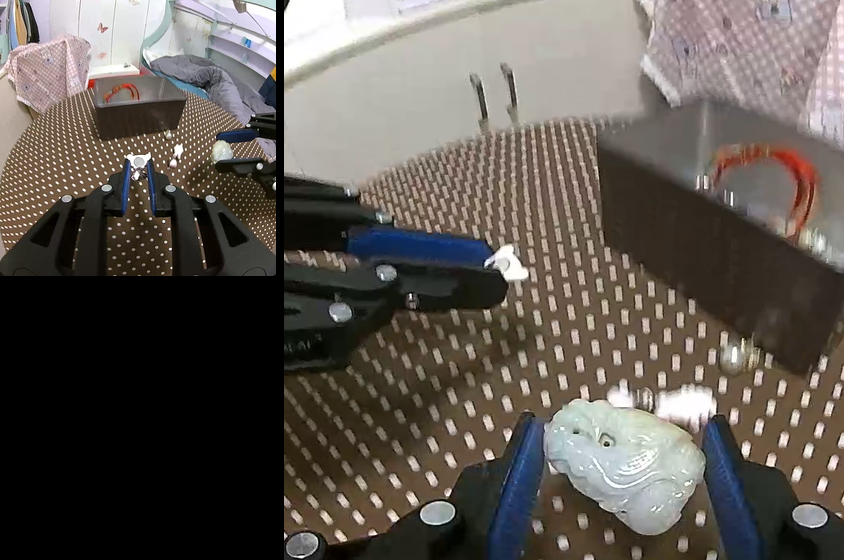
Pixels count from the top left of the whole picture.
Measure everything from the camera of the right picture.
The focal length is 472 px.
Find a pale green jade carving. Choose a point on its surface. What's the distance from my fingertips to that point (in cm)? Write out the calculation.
Where the fingertips would meet: at (623, 440), depth ≈ 12.9 cm
Pale green jade carving: at (625, 466), depth ≈ 11.3 cm
Forward = object depth - fingertip depth = 11.3 - 12.9 = -1.6 cm
Right of the fingertips ≈ 0.0 cm
Down from the fingertips ≈ 0.2 cm
Total distance = √(forward² + right² + down²) = √((-1.6)² + 0.0² + 0.2²) = 1.6 cm
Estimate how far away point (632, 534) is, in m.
0.159
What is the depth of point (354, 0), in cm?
77.3
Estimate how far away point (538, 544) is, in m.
0.156
